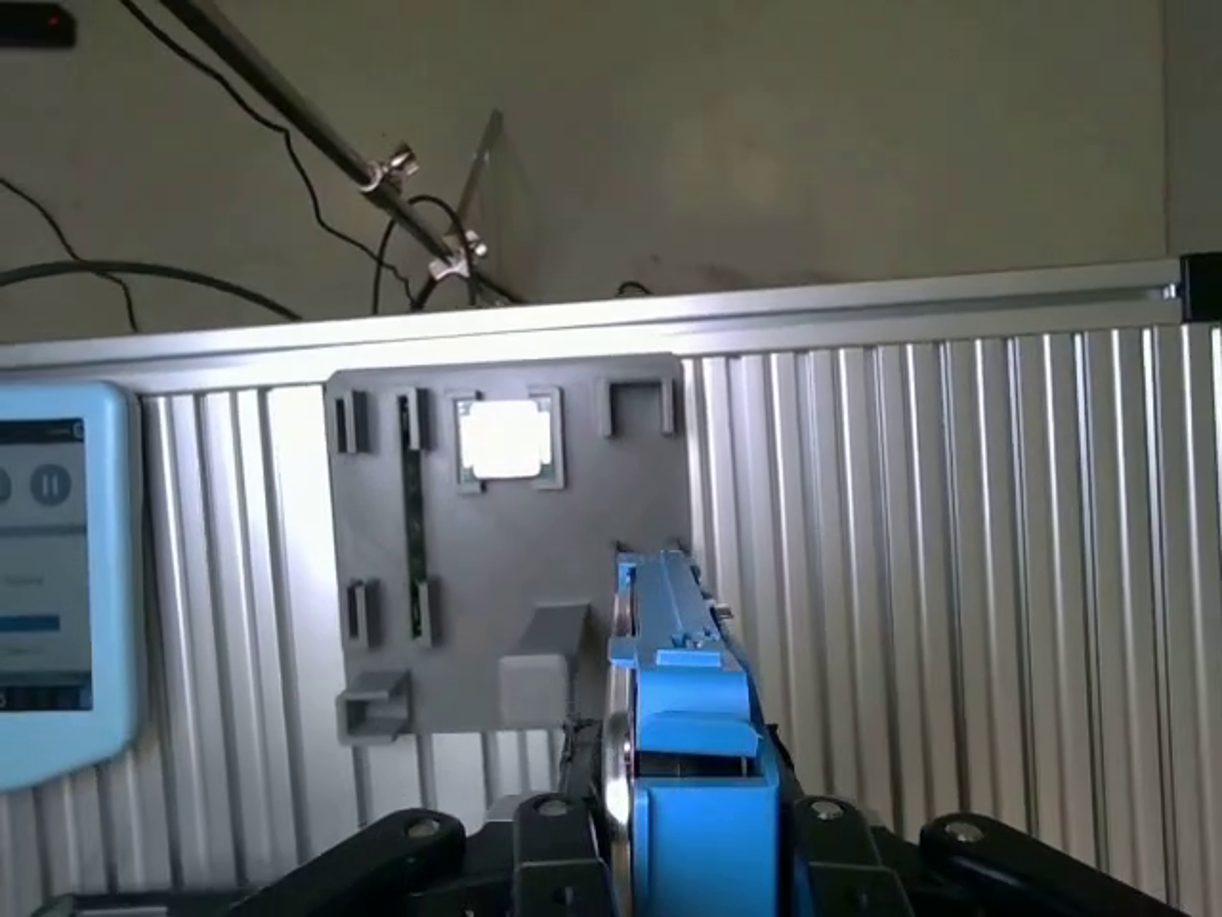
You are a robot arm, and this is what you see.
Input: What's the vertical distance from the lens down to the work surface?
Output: Approximately 44.1 centimeters
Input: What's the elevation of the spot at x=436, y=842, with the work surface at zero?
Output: Approximately 35.1 centimeters
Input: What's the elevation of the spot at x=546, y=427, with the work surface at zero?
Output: Approximately 1.7 centimeters
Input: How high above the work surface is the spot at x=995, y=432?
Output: Approximately 0.0 centimeters
